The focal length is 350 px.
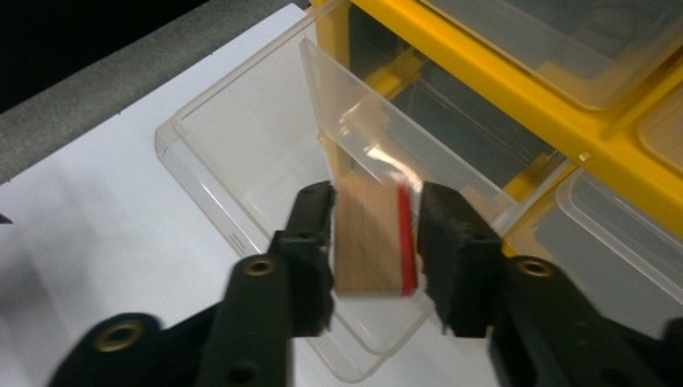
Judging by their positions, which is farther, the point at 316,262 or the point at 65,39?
the point at 65,39

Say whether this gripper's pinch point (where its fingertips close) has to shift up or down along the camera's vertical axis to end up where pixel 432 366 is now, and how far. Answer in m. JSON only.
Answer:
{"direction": "down", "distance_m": 0.129}

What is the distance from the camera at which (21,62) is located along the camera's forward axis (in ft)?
3.218

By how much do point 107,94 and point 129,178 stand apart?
91.7 centimetres

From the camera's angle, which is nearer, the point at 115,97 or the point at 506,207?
the point at 506,207

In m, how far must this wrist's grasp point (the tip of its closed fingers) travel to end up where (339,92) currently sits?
0.075

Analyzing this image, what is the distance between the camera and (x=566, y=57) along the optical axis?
9.9cm

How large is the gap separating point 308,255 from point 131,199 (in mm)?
343

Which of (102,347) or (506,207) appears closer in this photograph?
(102,347)

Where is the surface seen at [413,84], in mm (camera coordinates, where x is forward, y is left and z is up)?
(253, -52, 78)

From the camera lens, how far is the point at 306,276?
7.3cm

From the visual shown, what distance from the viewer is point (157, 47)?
3.686 ft

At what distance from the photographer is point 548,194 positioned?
0.122 meters

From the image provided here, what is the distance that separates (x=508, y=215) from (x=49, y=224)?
409mm

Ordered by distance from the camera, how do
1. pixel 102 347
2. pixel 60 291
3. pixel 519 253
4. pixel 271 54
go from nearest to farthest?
pixel 102 347 → pixel 271 54 → pixel 519 253 → pixel 60 291

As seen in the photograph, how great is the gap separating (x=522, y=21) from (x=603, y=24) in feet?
0.071

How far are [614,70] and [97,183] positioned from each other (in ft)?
1.371

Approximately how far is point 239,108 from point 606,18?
0.137 m

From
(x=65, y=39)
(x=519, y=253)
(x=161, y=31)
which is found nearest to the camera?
(x=519, y=253)

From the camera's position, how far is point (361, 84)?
0.146 meters

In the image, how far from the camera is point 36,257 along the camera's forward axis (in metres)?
0.328

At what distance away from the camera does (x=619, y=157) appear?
10.0 cm

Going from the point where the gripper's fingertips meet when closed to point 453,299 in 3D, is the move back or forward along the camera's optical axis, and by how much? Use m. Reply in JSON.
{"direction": "back", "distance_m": 0.040}

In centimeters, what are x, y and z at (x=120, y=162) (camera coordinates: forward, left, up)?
(36.5, 23.2, 3.3)

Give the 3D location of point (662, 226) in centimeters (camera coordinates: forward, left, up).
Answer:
(10.7, -9.9, -1.0)

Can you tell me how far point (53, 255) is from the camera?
328mm

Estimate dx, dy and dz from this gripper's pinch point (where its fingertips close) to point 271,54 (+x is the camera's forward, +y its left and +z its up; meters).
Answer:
(0.043, 0.040, 0.069)
